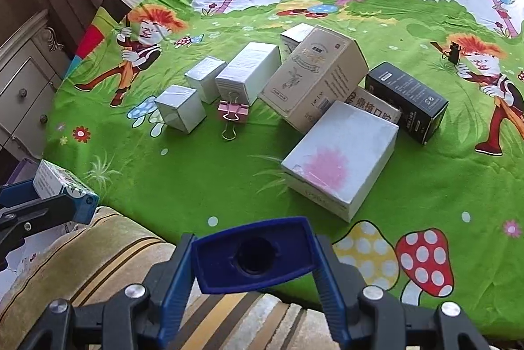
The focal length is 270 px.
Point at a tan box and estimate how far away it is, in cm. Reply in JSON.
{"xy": [326, 66], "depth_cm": 22.0}
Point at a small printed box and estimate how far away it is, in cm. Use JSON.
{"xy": [51, 181], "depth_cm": 16.1}
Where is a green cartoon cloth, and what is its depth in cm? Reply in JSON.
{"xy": [487, 169], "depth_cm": 20.0}
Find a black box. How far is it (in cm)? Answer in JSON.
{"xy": [423, 108], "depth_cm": 21.1}
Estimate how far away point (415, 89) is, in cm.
22.5
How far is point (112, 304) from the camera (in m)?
0.066
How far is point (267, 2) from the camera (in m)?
0.499
